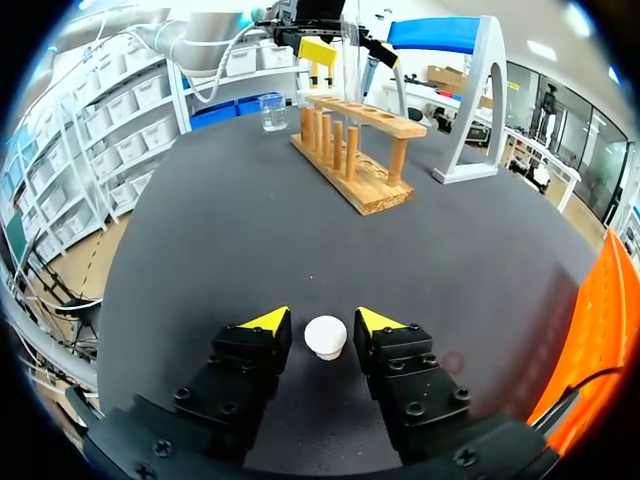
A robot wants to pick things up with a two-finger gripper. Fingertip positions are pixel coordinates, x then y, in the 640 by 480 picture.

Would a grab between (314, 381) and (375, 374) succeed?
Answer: No

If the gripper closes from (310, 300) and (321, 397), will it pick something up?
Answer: Yes

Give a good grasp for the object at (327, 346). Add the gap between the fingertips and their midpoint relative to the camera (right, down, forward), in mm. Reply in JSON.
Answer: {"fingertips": [[289, 347], [362, 340]], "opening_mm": 43, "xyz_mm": [1, 64, 110]}

